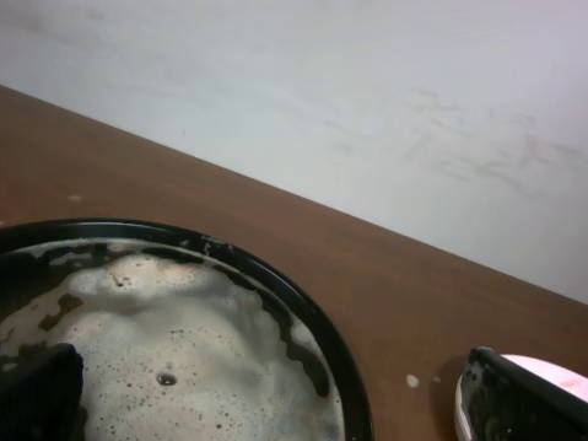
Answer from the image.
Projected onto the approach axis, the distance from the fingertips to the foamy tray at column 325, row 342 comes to 20.3 centimetres.
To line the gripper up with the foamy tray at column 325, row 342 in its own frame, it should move 4.8 centimetres to the right and 17.3 centimetres down.
